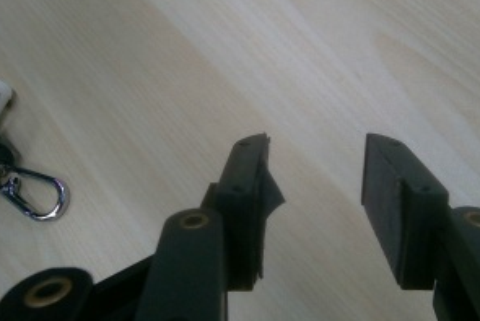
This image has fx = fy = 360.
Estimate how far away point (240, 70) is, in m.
0.172
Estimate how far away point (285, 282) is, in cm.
14.5
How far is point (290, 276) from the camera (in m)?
0.145
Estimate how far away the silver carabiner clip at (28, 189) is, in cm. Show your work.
Physical size ≈ 2.0 cm
Edges: (22, 212), (34, 172)
Size in pixels = √((34 − 22)² + (212 − 172)²) = 42 px
Depth = focal length × physical size ÷ size in pixels = 360 × 2.0 ÷ 42 = 17.1 cm
